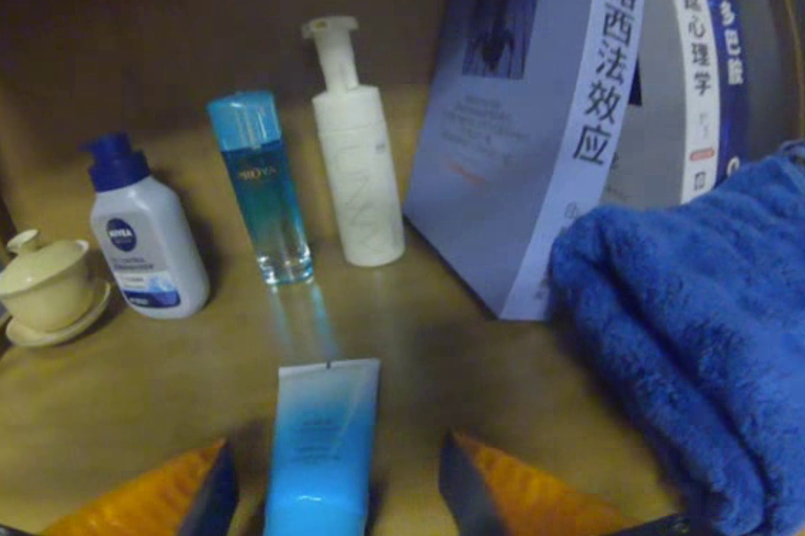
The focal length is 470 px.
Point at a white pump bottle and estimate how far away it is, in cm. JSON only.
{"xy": [357, 155], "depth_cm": 27.1}
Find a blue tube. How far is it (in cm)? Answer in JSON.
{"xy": [319, 468], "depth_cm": 13.2}
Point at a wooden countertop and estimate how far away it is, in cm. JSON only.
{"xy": [98, 413], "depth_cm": 21.6}
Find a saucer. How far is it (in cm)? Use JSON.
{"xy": [61, 334], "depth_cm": 27.0}
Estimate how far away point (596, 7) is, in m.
0.145
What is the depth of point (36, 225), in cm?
33.3
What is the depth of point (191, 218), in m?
0.345
